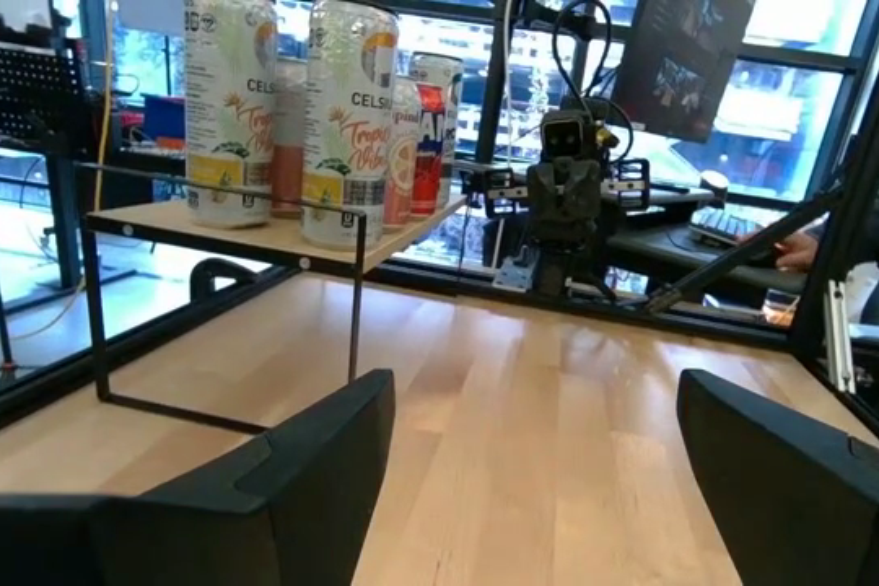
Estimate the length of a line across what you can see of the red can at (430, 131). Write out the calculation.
Real size ~ 11.7 cm
Edge pixels: (425, 216), (433, 84)
Size in the image = sqrt((433 - 425)**2 + (216 - 84)**2) = 132 px
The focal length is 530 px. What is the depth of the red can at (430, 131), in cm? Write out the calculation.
Depth = focal length * real size / size in the image = 530 * 11.7 / 132 = 47.0 cm
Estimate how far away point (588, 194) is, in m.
0.552
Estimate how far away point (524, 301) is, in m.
0.768
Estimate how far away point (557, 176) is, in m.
0.569
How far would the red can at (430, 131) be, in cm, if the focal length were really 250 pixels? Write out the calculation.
Depth = focal length * real size / size in the image = 250 * 11.7 / 132 = 22.2 cm
